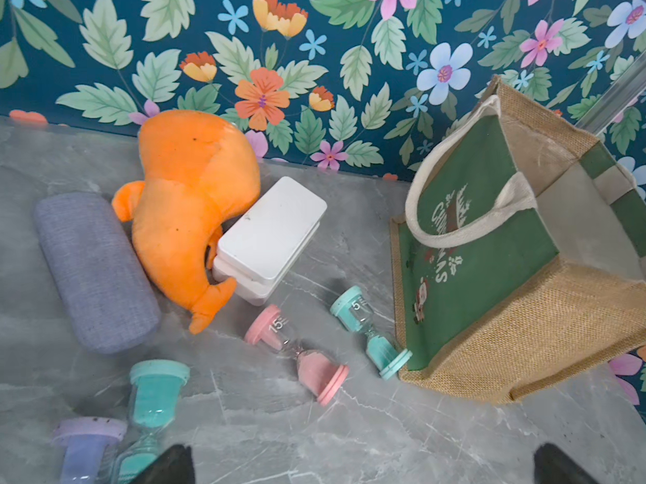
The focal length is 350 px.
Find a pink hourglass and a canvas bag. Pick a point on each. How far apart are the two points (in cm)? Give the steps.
Pink hourglass: pixel (321, 375), depth ≈ 34.1 cm
Canvas bag: pixel (539, 276), depth ≈ 26.5 cm
Offset in the image plane ≈ 20.0 cm
Depth offset = 34.1 - 26.5 = 7.6 cm
Total distance = √(offset in the image plane² + depth offset²) = √(20.0² + 7.6²) = 21.4 cm
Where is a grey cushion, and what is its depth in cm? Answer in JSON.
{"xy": [103, 287], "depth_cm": 29.1}
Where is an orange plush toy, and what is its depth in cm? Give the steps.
Location: (200, 186)
Edges: (161, 291), (207, 113)
Size in the image = √((207 - 161)² + (291 - 113)²) = 184 px
True size ≈ 17.8 cm
Depth = focal length · true size / size in the image = 350 · 17.8 / 184 = 33.9 cm
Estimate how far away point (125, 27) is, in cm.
36.1
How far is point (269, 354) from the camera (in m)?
0.361
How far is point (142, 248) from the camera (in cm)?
32.1
